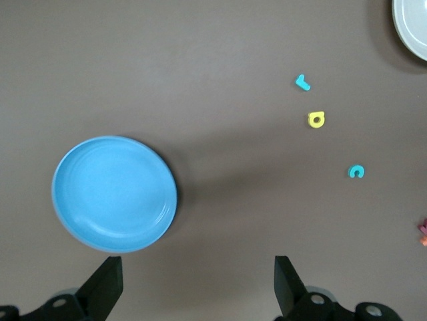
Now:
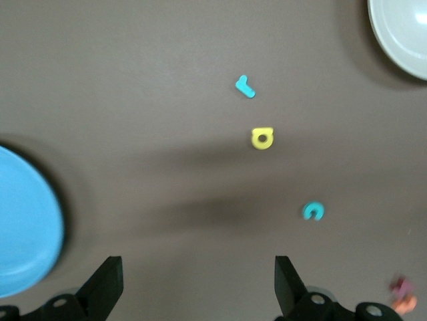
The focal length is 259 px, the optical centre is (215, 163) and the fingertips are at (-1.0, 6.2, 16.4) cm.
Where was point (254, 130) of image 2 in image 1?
[310, 114]
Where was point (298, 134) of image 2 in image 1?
[343, 114]
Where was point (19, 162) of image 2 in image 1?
[140, 148]
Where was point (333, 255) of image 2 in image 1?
[372, 203]
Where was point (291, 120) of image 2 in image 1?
[337, 104]
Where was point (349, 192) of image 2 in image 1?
[383, 154]
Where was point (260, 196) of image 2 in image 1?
[316, 163]
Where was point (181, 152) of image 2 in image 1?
[256, 134]
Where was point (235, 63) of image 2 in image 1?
[295, 65]
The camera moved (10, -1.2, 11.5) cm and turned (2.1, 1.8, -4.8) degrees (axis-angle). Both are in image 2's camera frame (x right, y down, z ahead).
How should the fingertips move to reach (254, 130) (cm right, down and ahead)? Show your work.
Same point in image 1: (310, 114)
Lens distortion: small
With the camera's turn undone = (310, 114) rotated by (-2.1, -1.8, 4.8) degrees = (304, 132)
Shift in x = 304 − 254 = 50 px
Pixels from centre = 304 − 215 = 89 px
Depth = (focal length × move right − pixels from centre × move ahead) ÷ shift = (259 × 10 − 89 × 11.5) ÷ 50 = (2590 − 1023.5) ÷ 50 = 1566.5 ÷ 50 = 31.3 cm
Right of the camera = (x − centre x) × depth ÷ focal length = (254 − 215) × 31.3 ÷ 259 = 4.7 cm
Down from the camera = (y − centre y) × depth ÷ focal length = (130 − 163) × 31.3 ÷ 259 = -4.0 cm
Offset = (right, down, depth) − fingertips = (4.7, -4.0, 31.3) − (-1.0, 6.2, 16.4) = (5.7, -10.2, 14.9) cm
Would the fingertips close on that exact spot? no
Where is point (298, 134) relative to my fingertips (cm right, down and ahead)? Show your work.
Same point in image 1: (343, 114)
Lens distortion: small
With the camera's turn undone = (343, 114) rotated by (-2.1, -1.8, 4.8) degrees = (336, 135)
Shift in x = 336 − 298 = 38 px
Pixels from centre = 336 − 215 = 121 px
Depth = (focal length × move right − pixels from centre × move ahead) ÷ shift = (259 × 10 − 121 × 11.5) ÷ 38 = (2590 − 1391.5) ÷ 38 = 1198.5 ÷ 38 = 31.5 cm
Right of the camera = (x − centre x) × depth ÷ focal length = (298 − 215) × 31.5 ÷ 259 = 10.1 cm
Down from the camera = (y − centre y) × depth ÷ focal length = (134 − 163) × 31.5 ÷ 259 = -3.5 cm
Offset = (right, down, depth) − fingertips = (10.1, -3.5, 31.5) − (-1.0, 6.2, 16.4) = (11.1, -9.7, 15.1) cm
Would the fingertips close on that exact spot? no
